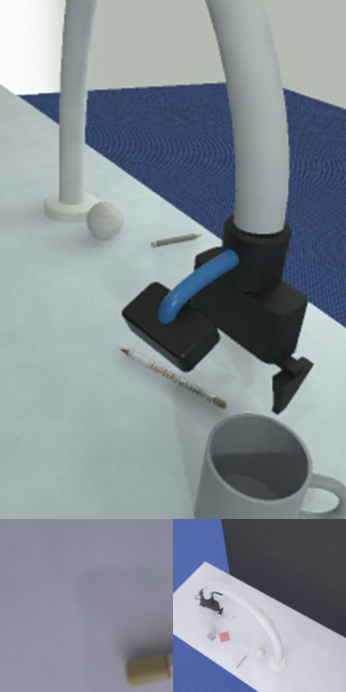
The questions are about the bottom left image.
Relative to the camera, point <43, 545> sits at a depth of 14.1 centimeters.
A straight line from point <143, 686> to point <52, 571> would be 4.8 centimeters long.
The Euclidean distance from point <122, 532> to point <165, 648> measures 4.0 centimeters.
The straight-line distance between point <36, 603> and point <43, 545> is 1.8 centimeters.
